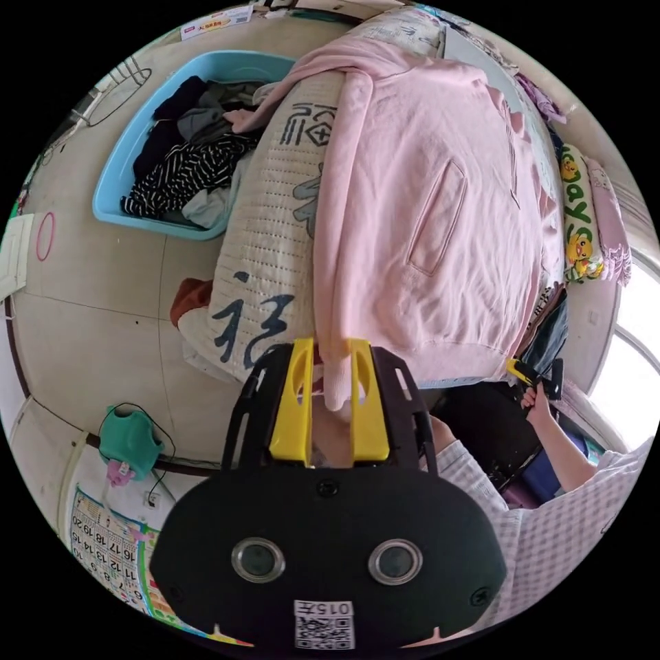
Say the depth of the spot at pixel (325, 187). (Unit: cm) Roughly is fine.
The scene depth at the spot at pixel (325, 187) is 15 cm.
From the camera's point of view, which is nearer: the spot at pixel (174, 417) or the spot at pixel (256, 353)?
When the spot at pixel (174, 417) and the spot at pixel (256, 353) are compared by distance to the camera, the closer is the spot at pixel (256, 353).
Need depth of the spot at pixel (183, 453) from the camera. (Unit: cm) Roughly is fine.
The range from the camera to the spot at pixel (183, 453) is 84 cm.
